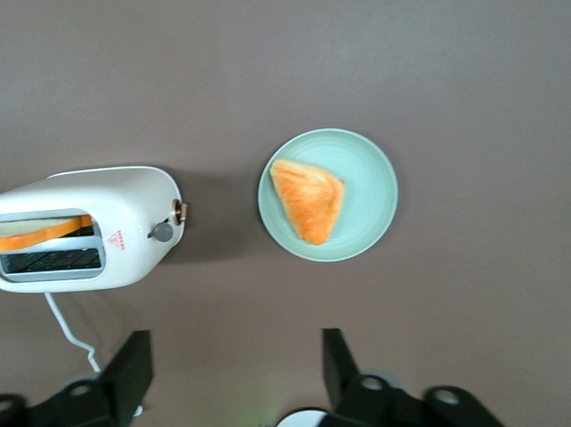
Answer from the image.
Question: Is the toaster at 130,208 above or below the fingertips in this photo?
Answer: above

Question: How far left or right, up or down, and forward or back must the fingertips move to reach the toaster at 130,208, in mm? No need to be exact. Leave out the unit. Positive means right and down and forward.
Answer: (-146, -12, 283)

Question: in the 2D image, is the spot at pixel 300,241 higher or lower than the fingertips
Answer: higher

